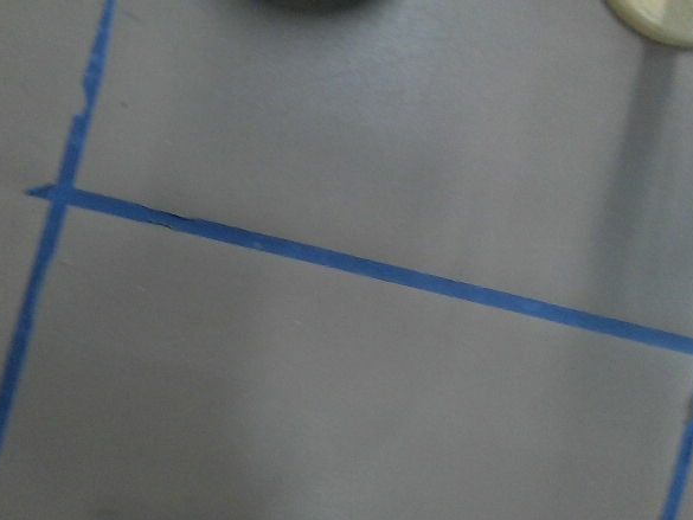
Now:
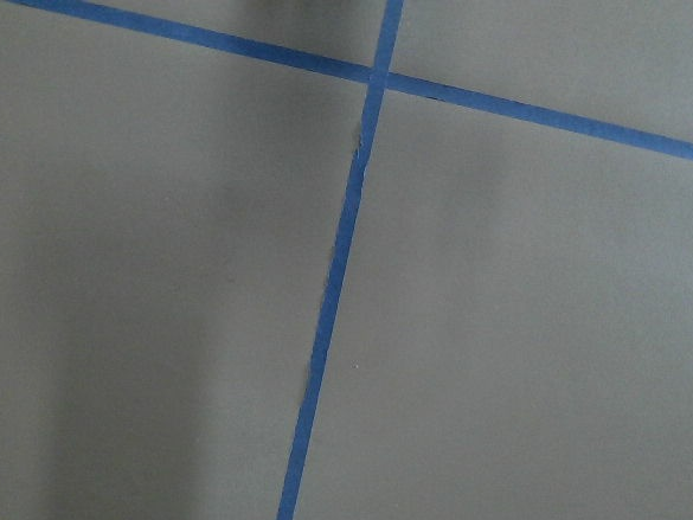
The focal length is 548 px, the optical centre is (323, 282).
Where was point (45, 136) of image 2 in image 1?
[399, 410]
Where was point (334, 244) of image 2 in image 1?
[666, 511]
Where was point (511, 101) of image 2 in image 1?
out of view
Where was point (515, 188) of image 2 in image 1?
out of view
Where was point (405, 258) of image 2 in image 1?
out of view
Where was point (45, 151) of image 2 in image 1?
[398, 424]
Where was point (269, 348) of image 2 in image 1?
out of view
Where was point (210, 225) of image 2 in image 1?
[551, 495]
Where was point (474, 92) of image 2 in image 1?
out of view
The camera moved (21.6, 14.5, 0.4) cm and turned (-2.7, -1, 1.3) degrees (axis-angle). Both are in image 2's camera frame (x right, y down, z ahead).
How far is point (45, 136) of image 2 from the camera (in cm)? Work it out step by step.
Same point in image 1: (399, 410)
Lens distortion: small
With the camera's turn undone = (399, 410) rotated by (2.7, 1, -1.3) degrees = (411, 381)
Disparity in x = 411 - 45 = 366 px
Pixels from centre = 411 - 323 = 88 px
Depth = (focal length * move right - pixels from centre * move ahead) / disparity = (548 * 21.6 - 88 * 0.4) / 366 = (11836.8 - 35.2) / 366 = 11801.6 / 366 = 32.2 cm
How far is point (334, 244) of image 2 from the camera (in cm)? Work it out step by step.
Same point in image 1: (666, 511)
Lens distortion: small
With the camera's turn undone = (666, 511) rotated by (2.7, 1, -1.3) degrees = (678, 476)
Disparity in x = 678 - 334 = 344 px
Pixels from centre = 678 - 323 = 355 px
Depth = (focal length * move right - pixels from centre * move ahead) / disparity = (548 * 21.6 - 355 * 0.4) / 344 = (11836.8 - 142) / 344 = 11694.8 / 344 = 34.0 cm
